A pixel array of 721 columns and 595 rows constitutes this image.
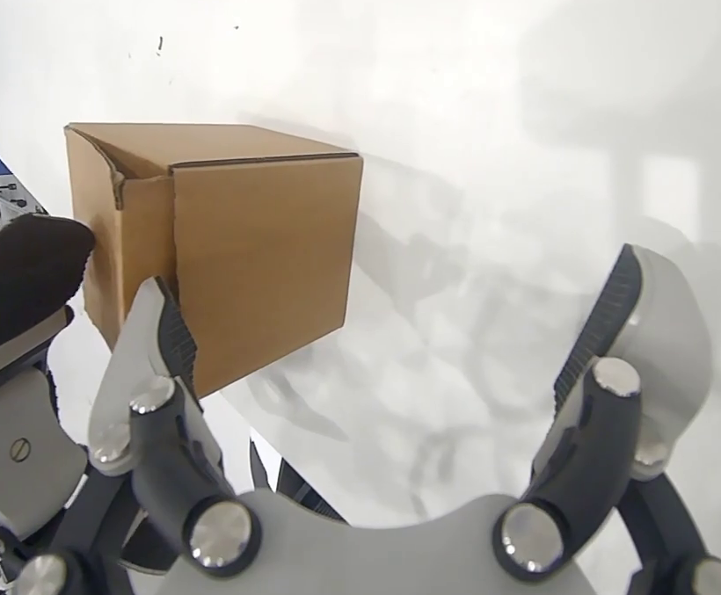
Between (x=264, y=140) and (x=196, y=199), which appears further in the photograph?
(x=264, y=140)

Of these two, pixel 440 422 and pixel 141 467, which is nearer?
pixel 141 467

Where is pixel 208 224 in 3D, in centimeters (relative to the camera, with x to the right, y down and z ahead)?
(-4.3, -2.2, 12.4)

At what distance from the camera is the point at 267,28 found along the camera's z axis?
0.582ft

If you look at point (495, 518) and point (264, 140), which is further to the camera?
point (264, 140)

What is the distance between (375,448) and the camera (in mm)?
208

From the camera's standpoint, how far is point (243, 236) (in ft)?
0.443

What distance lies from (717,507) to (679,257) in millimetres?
76

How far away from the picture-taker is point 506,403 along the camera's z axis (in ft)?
0.512

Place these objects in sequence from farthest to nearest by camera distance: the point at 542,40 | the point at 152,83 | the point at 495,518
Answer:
the point at 152,83, the point at 542,40, the point at 495,518

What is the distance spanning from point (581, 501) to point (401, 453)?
0.140 m

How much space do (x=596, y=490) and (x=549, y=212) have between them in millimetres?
86

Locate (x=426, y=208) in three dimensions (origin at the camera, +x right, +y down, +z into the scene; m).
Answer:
(0.027, -0.033, 0.153)

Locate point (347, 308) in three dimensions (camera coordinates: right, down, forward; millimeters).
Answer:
(-2, 4, 193)

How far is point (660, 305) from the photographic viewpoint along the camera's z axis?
0.081 meters

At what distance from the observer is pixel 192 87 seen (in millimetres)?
223

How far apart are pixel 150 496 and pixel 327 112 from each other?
0.488ft

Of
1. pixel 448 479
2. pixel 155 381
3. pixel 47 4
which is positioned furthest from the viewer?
pixel 47 4

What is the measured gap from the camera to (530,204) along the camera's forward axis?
0.129 m

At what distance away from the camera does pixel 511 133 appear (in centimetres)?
12.6

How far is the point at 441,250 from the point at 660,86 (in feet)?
0.264

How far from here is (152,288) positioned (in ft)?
0.360

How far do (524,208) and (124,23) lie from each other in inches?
11.20
